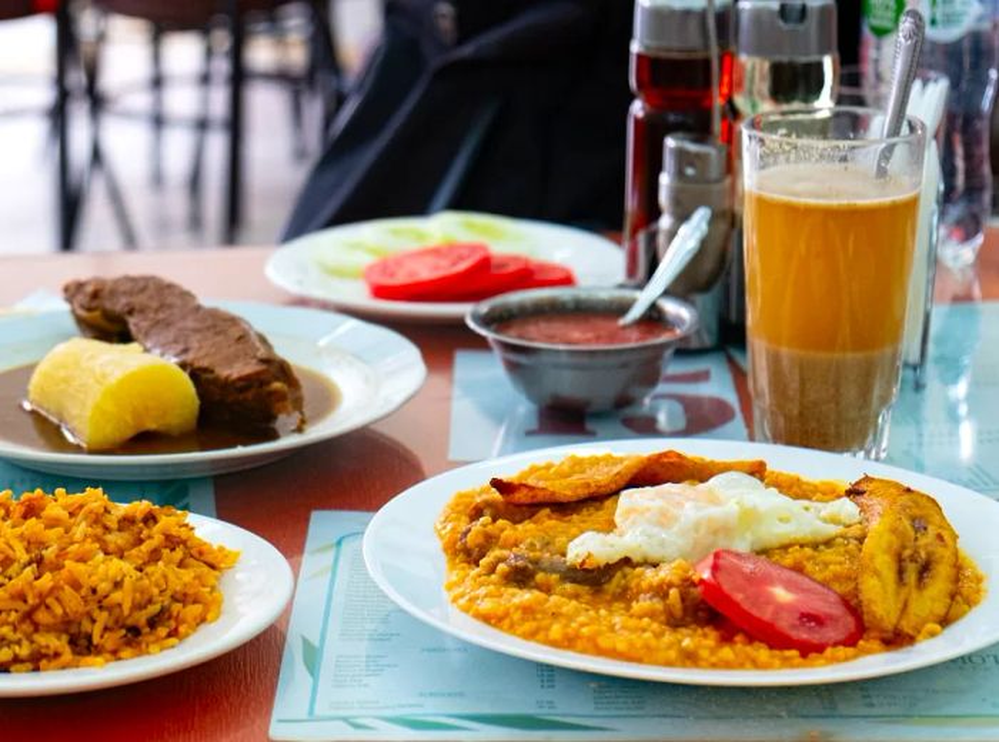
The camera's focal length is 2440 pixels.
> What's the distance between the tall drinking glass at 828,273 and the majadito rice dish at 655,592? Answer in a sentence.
A straight line from the tall drinking glass at 828,273 to the majadito rice dish at 655,592 would be 25.5 cm long.
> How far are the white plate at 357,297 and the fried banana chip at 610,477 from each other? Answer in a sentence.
A string stretched from the white plate at 357,297 to the fried banana chip at 610,477 would measure 38.8 cm.
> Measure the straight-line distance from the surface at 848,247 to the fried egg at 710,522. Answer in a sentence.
distance from the surface at 848,247 to the fried egg at 710,522 is roughly 22.2 cm
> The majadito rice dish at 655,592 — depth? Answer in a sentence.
The estimated depth of the majadito rice dish at 655,592 from the camera is 92.0 cm.
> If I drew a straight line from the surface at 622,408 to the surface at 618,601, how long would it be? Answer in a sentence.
The real-world distance between the surface at 622,408 and the surface at 618,601 is approximately 30.2 cm.
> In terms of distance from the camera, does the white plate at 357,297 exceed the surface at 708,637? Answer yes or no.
yes
